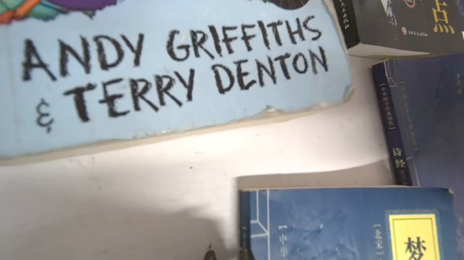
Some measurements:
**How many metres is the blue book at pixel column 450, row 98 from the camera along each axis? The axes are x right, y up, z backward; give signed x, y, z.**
[0.177, 0.025, -0.177]

